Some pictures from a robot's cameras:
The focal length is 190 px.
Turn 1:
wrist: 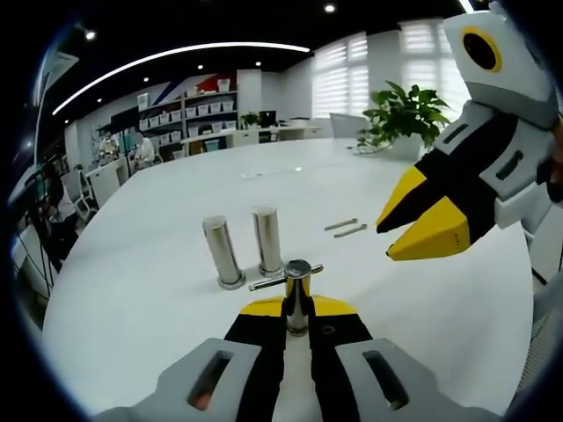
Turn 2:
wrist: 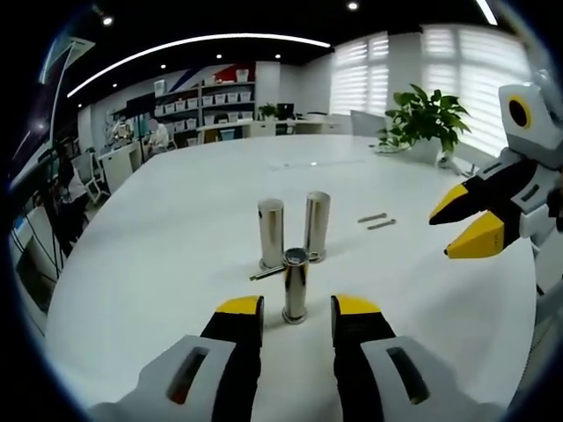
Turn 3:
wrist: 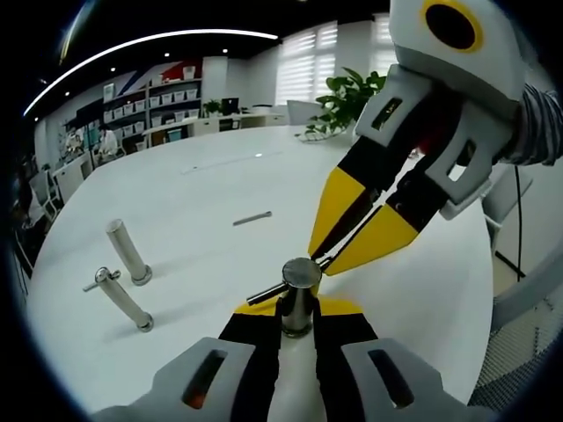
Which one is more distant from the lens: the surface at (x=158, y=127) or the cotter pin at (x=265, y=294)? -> surface at (x=158, y=127)
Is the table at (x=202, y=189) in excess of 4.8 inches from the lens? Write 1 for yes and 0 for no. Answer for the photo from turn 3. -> 1
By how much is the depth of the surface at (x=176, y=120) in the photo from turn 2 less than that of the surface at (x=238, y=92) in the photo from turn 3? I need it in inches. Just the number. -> 24.0
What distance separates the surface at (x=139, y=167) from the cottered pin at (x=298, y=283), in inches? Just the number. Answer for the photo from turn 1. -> 166.5
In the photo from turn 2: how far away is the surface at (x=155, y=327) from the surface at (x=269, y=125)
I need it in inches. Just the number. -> 112.9
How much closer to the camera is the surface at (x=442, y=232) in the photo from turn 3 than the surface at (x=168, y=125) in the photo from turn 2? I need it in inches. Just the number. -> 135.2
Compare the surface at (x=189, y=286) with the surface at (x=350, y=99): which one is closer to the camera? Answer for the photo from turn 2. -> surface at (x=189, y=286)
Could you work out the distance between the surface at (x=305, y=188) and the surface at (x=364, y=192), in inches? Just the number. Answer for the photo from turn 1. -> 4.5
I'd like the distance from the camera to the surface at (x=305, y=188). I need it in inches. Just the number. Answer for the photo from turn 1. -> 14.4
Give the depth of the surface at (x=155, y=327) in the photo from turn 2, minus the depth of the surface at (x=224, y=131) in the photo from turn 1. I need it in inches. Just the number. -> -126.7
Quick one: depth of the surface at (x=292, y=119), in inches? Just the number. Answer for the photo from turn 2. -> 127.6
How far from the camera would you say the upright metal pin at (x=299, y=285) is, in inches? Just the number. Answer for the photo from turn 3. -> 3.3
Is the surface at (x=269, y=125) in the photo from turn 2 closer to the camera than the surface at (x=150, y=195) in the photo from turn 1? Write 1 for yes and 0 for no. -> 0
